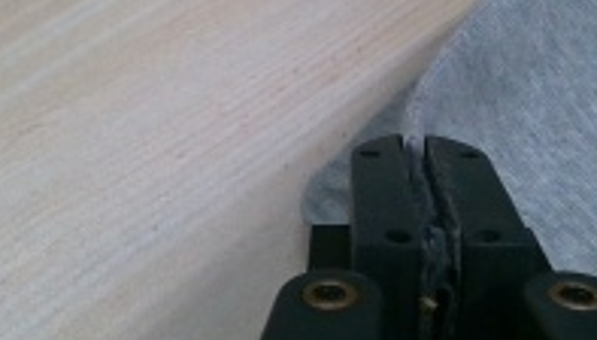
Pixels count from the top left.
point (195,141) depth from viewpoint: 16.3 centimetres
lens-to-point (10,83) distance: 16.7 centimetres
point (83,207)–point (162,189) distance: 1.8 centimetres
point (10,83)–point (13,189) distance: 2.9 centimetres
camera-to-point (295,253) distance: 15.2 centimetres
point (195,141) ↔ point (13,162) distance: 4.1 centimetres
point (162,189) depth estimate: 15.7 centimetres
